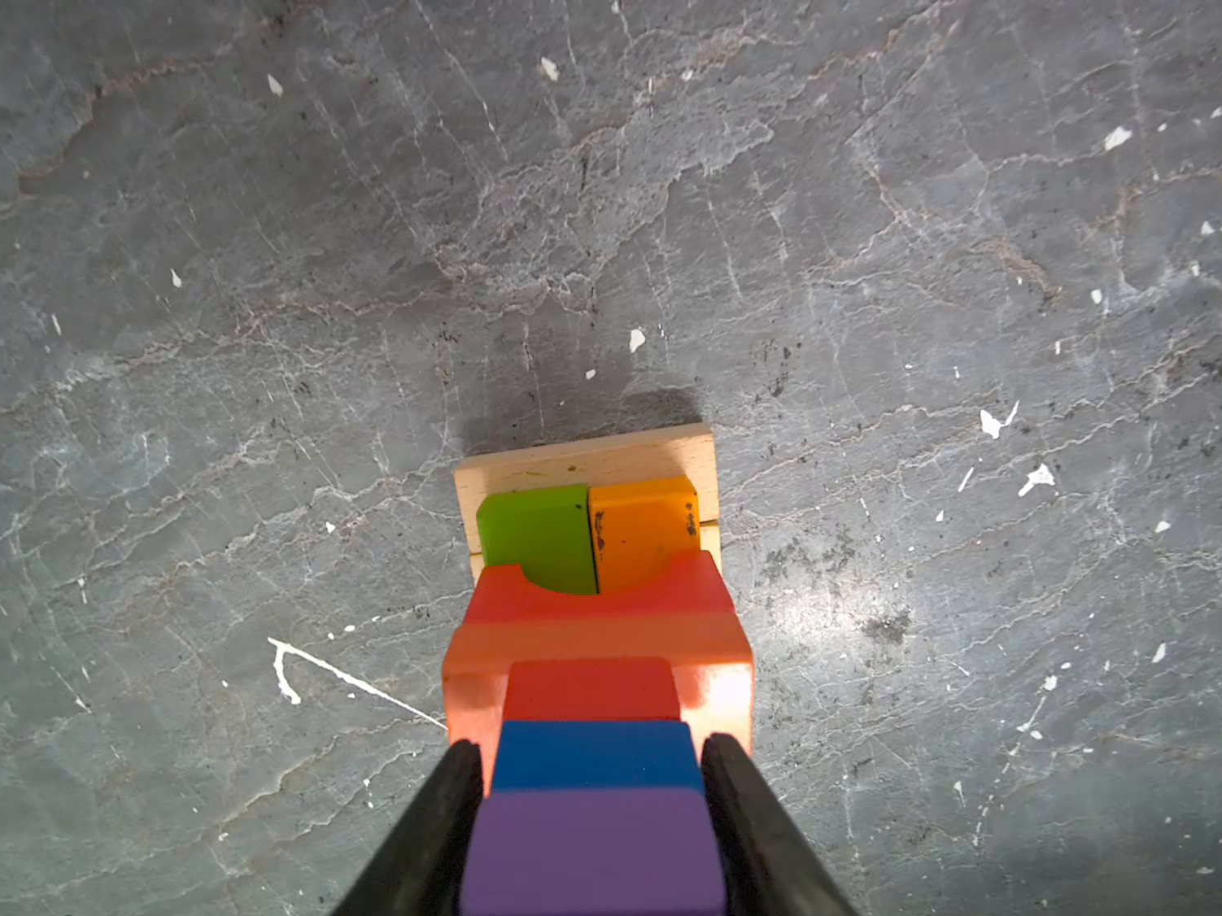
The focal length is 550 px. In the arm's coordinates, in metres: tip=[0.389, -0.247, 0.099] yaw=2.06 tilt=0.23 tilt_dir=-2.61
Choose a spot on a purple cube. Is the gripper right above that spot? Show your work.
Purple cube: at (595, 872)
Going straight down, the gripper lands at: (588, 562)
Gap right in the image ≈ 0.000 m
Gap up in the image ≈ 0.013 m (as if seen from straight overhead; perspective puts the point's pixel below the landing spot)
Image right, in the arm's axes = (cos(yaw), sin(yaw)) = (cos(2.06), sin(2.06)) = (-0.470, 0.883)
Image up, in the arm's axes = (-sin(yaw), cos(yaw)) = (-0.883, -0.470)
Move = gap right × image right + gap up × image up = 0.000 × (-0.470, 0.883) + 0.013 × (-0.883, -0.470) = (-0.011, -0.006) m
Target = tip + move = (0.389, -0.247) + (-0.011, -0.006) = (0.378, -0.253) m
Length of the move = √((-0.011)² + (-0.006)²) = 0.013 m
Lined up (within 0.02 m)? 0.013 < 0.02, so yes
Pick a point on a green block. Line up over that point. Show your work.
Green block: at (536, 534)
Going straight down, the gripper lands at: (588, 562)
Gap right in the image ≈ -0.014 m
Gap up in the image ≈ 0.020 m
Image right, in the arm's axes = (cos(yaw), sin(yaw)) = (cos(2.06), sin(2.06)) = (-0.470, 0.883)
Image up, in the arm's axes = (-sin(yaw), cos(yaw)) = (-0.883, -0.470)
Move = gap right × image right + gap up × image up = -0.014 × (-0.470, 0.883) + 0.020 × (-0.883, -0.470) = (-0.011, -0.022) m
Target = tip + move = (0.389, -0.247) + (-0.011, -0.022) = (0.378, -0.269) m
Length of the move = √((-0.011)² + (-0.022)²) = 0.025 m
Lined up before the move (within 0.02 m)? 0.025 ≥ 0.02, so no
